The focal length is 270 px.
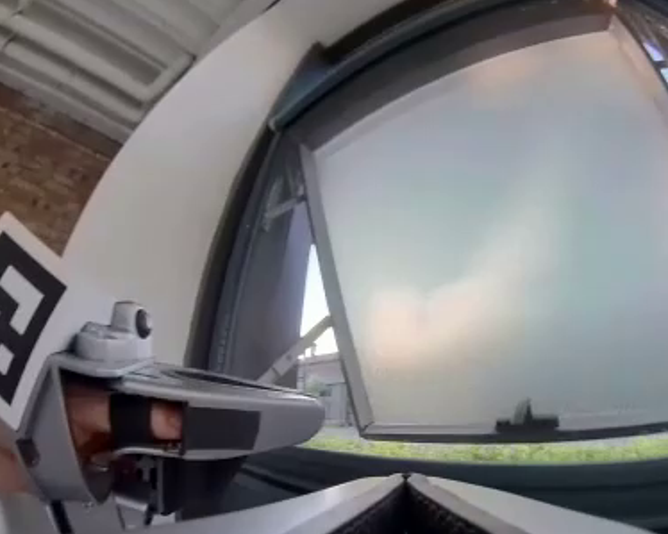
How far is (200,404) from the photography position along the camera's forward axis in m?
0.10

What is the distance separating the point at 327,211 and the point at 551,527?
71.8 cm

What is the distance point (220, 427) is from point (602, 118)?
65.8cm

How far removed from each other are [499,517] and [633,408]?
0.48 metres

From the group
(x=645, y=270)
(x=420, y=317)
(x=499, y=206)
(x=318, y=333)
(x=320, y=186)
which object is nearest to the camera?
(x=645, y=270)

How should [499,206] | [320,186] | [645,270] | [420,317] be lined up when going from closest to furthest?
[645,270]
[499,206]
[420,317]
[320,186]

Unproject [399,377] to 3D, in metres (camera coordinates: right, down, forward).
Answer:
(0.136, 0.240, 0.542)

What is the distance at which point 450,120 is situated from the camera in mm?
526

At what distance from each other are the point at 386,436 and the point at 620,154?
741 millimetres

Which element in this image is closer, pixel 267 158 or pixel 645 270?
pixel 645 270

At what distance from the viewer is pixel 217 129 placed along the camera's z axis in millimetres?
663

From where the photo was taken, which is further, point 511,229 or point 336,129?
point 336,129

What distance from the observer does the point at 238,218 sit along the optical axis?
1.941 ft

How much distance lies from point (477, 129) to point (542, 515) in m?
0.61

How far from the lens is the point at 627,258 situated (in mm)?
281

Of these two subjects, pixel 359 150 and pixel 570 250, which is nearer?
pixel 570 250

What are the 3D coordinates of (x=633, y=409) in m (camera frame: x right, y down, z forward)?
(0.469, 0.201, 0.216)

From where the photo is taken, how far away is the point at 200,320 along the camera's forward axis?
1.581 ft

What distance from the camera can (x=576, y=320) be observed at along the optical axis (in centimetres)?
32.5

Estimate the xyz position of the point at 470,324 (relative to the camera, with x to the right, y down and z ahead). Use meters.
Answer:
(0.254, 0.100, 0.454)

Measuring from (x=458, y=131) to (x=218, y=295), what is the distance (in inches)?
22.01

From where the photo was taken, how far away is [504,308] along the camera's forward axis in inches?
16.35

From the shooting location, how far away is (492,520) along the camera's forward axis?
0.04 meters
